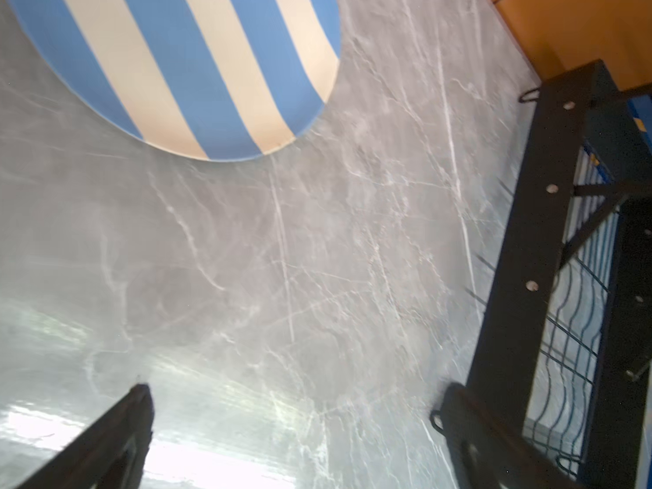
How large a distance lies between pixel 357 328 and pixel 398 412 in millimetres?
90

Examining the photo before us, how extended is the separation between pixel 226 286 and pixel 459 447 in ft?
0.496

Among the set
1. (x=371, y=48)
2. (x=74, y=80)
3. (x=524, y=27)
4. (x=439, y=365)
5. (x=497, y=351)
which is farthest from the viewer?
(x=524, y=27)

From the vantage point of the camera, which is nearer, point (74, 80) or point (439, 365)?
point (74, 80)

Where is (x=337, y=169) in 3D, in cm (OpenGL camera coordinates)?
(0.8, 5.8, -24.1)

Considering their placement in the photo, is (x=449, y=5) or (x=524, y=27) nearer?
(x=449, y=5)

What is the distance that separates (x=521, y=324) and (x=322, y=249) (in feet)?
0.612

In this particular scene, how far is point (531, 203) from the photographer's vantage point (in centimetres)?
31.3

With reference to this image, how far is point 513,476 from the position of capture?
74 mm

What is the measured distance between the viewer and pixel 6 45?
5.24 inches

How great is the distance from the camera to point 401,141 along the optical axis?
27.8cm

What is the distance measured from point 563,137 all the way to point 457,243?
0.143 m

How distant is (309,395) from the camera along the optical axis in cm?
23.2

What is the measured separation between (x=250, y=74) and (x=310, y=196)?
0.091m

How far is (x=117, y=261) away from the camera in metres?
0.162

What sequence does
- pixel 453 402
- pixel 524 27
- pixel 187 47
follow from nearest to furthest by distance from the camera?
pixel 453 402 < pixel 187 47 < pixel 524 27

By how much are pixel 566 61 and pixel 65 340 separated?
59.9 cm

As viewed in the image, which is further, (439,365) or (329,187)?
(439,365)

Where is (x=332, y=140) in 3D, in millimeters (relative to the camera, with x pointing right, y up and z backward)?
(4, 80, -238)

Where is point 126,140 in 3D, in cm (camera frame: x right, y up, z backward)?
(-11.9, 5.8, -16.3)

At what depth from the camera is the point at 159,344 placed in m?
0.175

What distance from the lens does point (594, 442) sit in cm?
42.5

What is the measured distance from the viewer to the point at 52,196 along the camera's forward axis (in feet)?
0.477
